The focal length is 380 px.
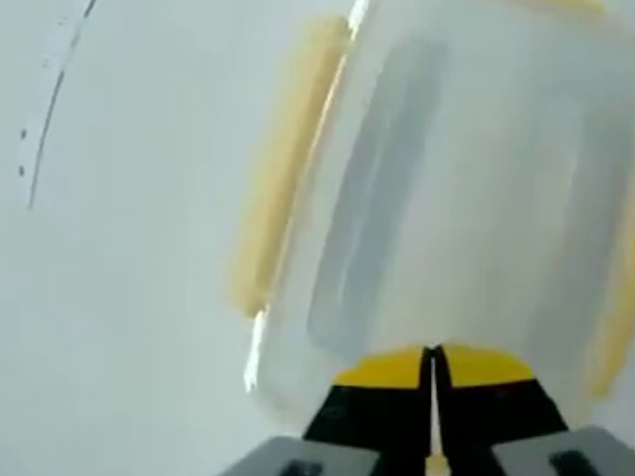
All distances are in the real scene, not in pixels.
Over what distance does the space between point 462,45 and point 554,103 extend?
6.6cm

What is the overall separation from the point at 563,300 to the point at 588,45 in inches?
6.38

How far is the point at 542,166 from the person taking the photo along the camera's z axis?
0.184 m

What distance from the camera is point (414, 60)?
197mm

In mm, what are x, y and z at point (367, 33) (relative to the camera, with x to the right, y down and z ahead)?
(25, -122, 204)

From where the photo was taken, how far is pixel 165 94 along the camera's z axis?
24.2 centimetres

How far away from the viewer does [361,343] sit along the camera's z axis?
21.5cm

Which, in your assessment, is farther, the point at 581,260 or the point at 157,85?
the point at 157,85

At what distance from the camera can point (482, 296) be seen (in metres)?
0.198

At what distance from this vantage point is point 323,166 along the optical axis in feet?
0.701

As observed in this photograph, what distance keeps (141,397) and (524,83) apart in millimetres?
353

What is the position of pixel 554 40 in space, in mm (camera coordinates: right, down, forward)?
(140, -118, 174)

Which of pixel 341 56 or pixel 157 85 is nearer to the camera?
pixel 341 56

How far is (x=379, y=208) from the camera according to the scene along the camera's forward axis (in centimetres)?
20.9

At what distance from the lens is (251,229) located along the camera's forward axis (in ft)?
0.751

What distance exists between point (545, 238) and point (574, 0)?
160 millimetres

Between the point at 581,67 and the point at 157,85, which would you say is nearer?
the point at 581,67

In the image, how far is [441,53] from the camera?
193mm

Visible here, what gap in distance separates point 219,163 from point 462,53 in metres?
0.163

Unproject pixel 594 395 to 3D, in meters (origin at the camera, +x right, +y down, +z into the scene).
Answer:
(0.164, 0.113, 0.183)

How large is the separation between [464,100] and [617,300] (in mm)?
157
